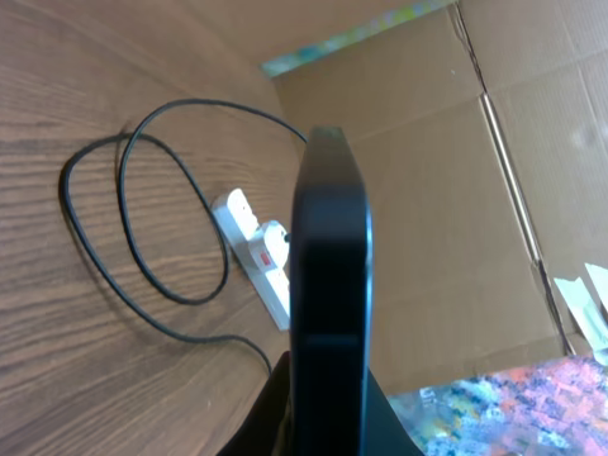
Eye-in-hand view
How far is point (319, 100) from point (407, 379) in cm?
68.9 cm
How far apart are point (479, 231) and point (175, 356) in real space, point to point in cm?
73.6 cm
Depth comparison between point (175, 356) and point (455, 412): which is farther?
Point (455, 412)
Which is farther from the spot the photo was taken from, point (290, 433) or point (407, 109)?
Point (407, 109)
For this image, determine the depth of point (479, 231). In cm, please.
89.1 cm
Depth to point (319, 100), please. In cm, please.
97.3 cm
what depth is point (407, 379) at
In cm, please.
95.1 cm
